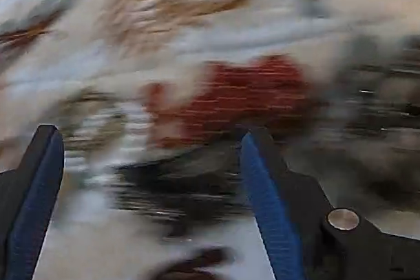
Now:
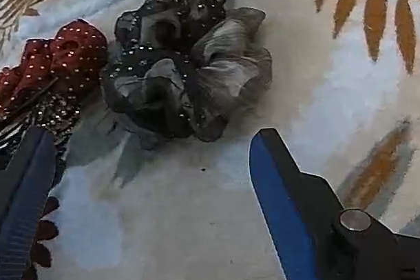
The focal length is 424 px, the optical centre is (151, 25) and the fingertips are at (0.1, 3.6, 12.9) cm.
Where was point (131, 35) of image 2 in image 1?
[367, 91]
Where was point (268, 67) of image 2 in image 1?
out of view
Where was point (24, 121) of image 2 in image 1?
[218, 159]
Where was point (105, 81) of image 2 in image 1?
[320, 134]
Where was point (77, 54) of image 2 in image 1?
[292, 97]
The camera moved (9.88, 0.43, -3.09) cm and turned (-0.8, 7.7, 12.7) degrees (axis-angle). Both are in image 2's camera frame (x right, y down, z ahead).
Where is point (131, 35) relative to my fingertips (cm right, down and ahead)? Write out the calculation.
Match in image 1: (367, 91)
Lens distortion: too large to triangulate
Estimated depth ≈ 24.0 cm
Right of the camera = (x − centre x) × depth / focal length = (131 − 151) × 24.0 / 424 = -1.1 cm
Down from the camera = (y − centre y) × depth / focal length = (35 − 25) × 24.0 / 424 = 0.6 cm
Offset = (right, down, depth) − fingertips = (-1.1, 0.6, 24.0) − (0.1, 3.6, 12.9) = (-1.2, -3.0, 11.1) cm
Would closing now pinch that exact spot? no
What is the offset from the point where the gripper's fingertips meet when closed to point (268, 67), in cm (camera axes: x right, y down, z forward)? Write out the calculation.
Match in image 1: out of view, so can't triangulate
Estimated depth ≈ 20.8 cm
Right of the camera ≈ 5.9 cm
Down from the camera ≈ 2.1 cm
Offset = (right, down, depth) − fingertips = (5.9, 2.1, 20.8) − (0.1, 3.6, 12.9) = (5.8, -1.5, 7.9) cm
Would closing now pinch that exact spot? no
